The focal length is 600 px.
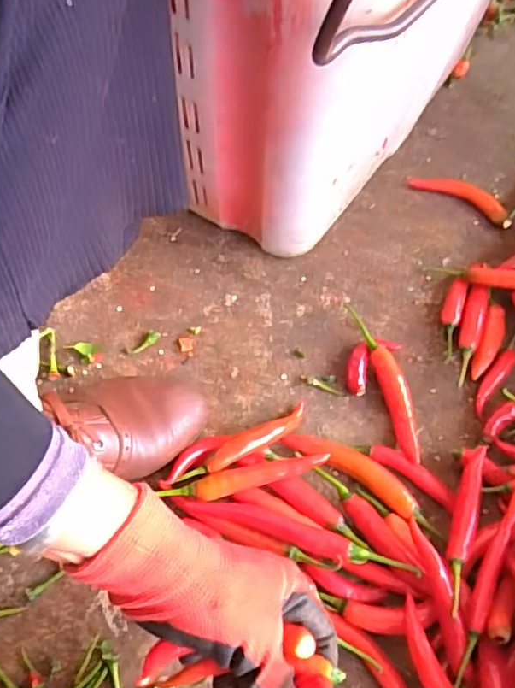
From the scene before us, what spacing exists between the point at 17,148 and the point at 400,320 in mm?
385

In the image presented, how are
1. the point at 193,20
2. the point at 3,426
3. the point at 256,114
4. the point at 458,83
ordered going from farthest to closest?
the point at 458,83 > the point at 256,114 > the point at 193,20 > the point at 3,426

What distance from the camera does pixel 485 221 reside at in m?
0.614

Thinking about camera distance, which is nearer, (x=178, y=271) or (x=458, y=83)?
(x=178, y=271)

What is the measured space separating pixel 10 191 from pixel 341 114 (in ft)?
0.847

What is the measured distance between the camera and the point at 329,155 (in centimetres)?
46.3

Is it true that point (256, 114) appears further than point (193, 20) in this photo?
Yes

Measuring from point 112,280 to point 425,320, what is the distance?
0.298 m

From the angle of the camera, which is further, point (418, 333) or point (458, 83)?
point (458, 83)

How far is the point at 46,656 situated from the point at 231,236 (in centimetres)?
39.5

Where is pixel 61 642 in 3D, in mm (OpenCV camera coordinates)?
(-141, 214, 416)

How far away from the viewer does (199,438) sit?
48.2 cm

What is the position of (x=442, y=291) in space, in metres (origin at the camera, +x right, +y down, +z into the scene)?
(0.178, -0.050, 0.575)

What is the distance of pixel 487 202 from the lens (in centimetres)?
61.4

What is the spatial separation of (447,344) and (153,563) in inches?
14.19

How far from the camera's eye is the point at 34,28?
9.45 inches

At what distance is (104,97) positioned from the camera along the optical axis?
30.1 cm

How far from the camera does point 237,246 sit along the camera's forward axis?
58.9cm

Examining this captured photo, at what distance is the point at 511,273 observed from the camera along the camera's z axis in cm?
55.2

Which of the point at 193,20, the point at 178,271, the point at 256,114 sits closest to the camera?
the point at 193,20

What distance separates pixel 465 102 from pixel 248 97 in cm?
38.3

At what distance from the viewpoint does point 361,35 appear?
0.336m

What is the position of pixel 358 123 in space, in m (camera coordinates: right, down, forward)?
(0.079, -0.171, 0.474)
